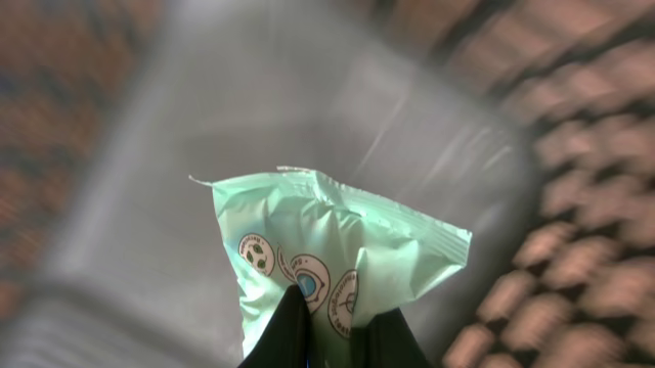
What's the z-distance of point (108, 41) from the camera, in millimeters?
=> That's 170mm.
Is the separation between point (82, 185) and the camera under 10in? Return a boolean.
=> True
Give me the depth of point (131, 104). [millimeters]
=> Roughly 175mm from the viewpoint.
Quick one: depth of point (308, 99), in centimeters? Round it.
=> Maybe 18cm.
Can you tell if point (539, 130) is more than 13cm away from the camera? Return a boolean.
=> True
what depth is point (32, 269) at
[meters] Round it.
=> Looks like 0.18m.
